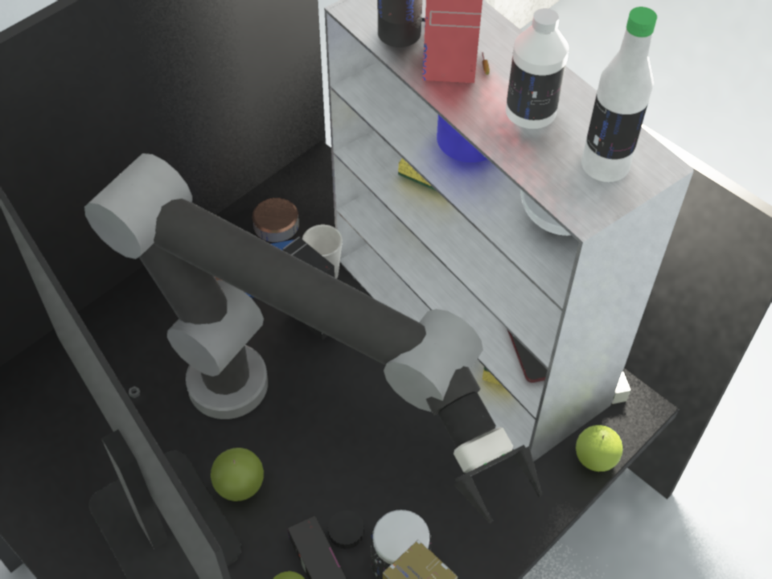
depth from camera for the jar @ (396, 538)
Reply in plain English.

The jar @ (396, 538) appears at a camera distance of 1.53 meters.

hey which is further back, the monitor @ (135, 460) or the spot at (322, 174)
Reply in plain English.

Measured from the camera, the farther of the monitor @ (135, 460) and the spot at (322, 174) is the spot at (322, 174).

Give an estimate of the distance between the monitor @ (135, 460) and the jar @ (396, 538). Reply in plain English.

The distance from the monitor @ (135, 460) to the jar @ (396, 538) is 0.39 meters.

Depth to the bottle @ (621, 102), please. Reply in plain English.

Measured from the camera, the bottle @ (621, 102) is 1.20 meters away.

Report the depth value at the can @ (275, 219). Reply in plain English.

The camera is separated from the can @ (275, 219) by 1.97 meters.

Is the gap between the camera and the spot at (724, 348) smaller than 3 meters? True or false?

true

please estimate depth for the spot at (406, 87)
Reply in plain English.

The range from the camera to the spot at (406, 87) is 1.60 meters.

